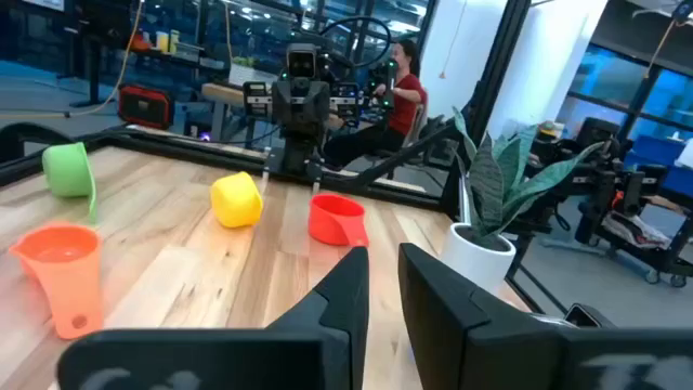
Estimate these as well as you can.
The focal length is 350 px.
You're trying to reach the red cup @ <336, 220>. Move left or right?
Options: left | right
left
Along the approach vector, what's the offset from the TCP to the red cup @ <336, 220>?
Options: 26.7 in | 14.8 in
14.8 in
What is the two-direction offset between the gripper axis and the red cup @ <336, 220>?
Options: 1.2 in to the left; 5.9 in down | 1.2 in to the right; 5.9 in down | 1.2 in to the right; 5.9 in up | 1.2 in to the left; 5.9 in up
1.2 in to the left; 5.9 in down
